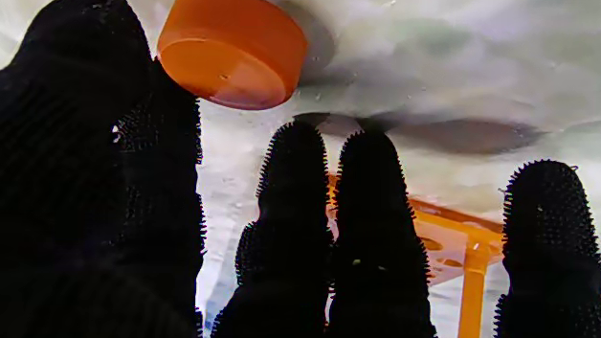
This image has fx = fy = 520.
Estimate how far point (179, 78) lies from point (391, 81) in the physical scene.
5.4 centimetres

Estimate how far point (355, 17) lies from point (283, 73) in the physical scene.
2.0 centimetres

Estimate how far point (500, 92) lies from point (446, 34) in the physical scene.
2.4 centimetres

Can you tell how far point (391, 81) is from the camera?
13.2 centimetres

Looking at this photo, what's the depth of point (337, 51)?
12.5 centimetres

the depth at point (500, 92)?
12.5 centimetres

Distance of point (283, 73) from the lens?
11.7 centimetres

